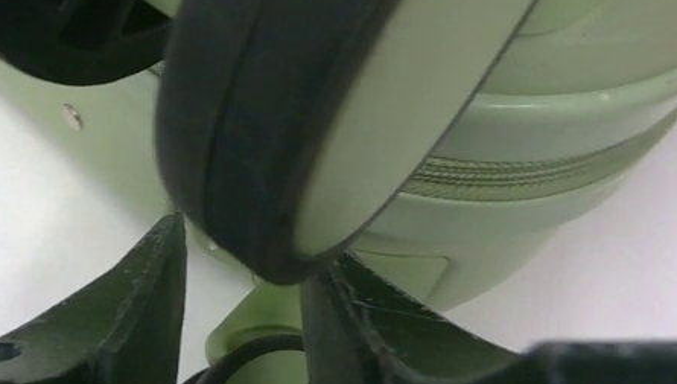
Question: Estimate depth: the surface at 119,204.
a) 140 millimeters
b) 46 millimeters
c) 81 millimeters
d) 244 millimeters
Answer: d) 244 millimeters

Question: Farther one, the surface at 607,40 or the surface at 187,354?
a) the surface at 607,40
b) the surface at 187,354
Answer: b) the surface at 187,354

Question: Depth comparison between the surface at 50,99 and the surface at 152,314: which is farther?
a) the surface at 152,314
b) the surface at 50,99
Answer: b) the surface at 50,99

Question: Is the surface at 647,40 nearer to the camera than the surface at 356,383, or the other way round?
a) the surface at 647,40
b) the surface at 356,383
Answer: b) the surface at 356,383

